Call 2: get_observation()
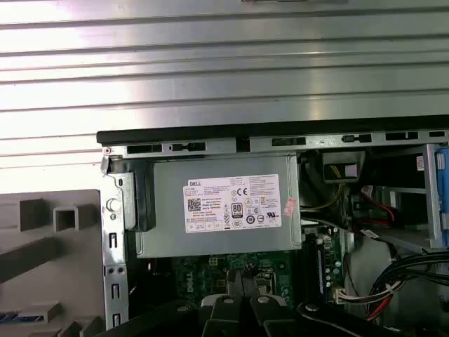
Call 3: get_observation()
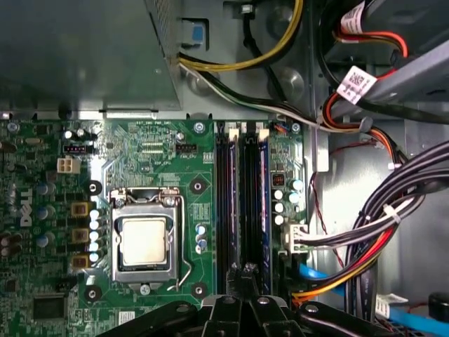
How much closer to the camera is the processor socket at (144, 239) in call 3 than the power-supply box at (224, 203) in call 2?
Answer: 2.9 centimetres
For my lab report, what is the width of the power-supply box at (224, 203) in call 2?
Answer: roughly 7.8 centimetres
